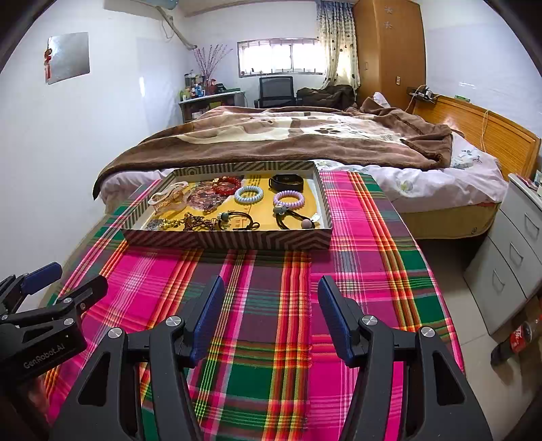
| real distance the spot at pixel 246,153 to the spot at pixel 324,69 | 237 cm |
| range the spot at pixel 336,103 to the spot at pixel 334,88 | 29 cm |
| the spot at pixel 246,153 distance to camera | 70 cm |
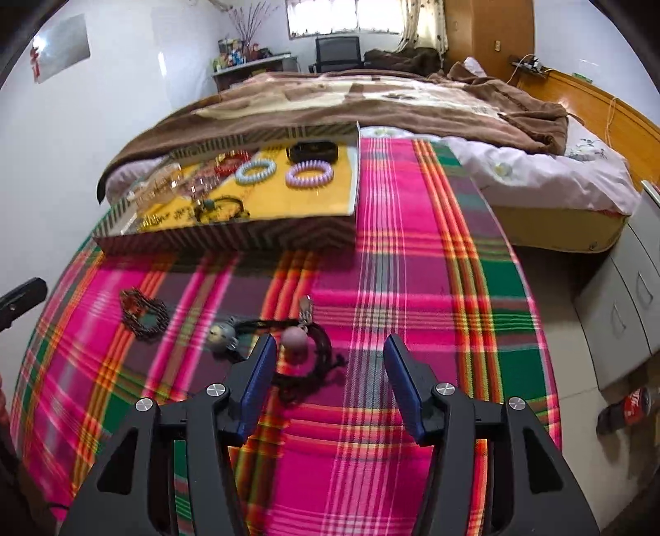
| real distance the plaid cloth near 413,268 to the tray near 231,243 | 15 cm |
| range the spot at pixel 503,379 to the spot at pixel 198,163 | 49 cm |
| the plaid cloth near 413,268 distance to camera | 18 cm |
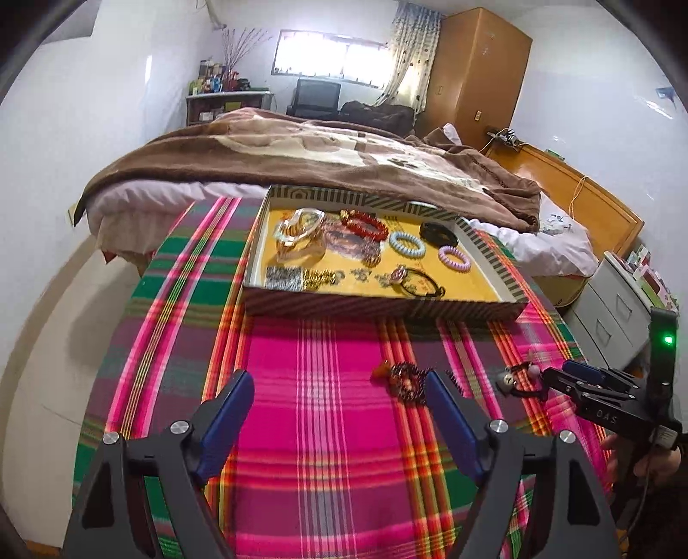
| real distance the box near 387,303 to the spot at pixel 455,277 | 15 cm |
| range the spot at pixel 459,341 to the spot at pixel 252,111 | 180 cm |
| the spot at pixel 446,409 distance to camera | 9 cm |
